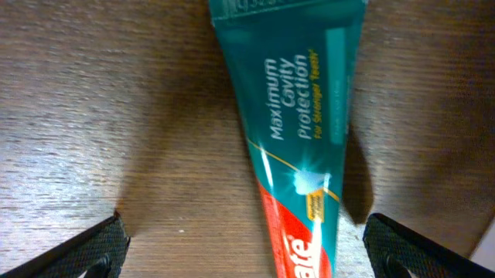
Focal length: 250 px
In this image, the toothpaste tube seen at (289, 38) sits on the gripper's right.
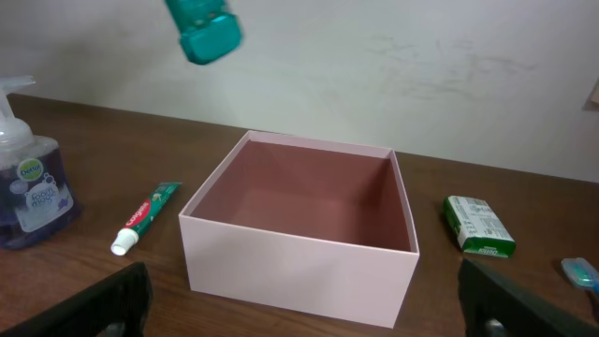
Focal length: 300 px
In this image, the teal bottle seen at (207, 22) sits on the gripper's left.
